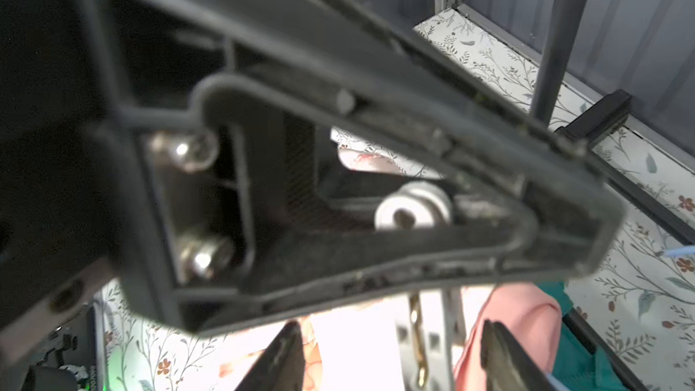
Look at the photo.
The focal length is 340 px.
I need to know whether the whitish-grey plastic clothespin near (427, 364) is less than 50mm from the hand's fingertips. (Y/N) Y
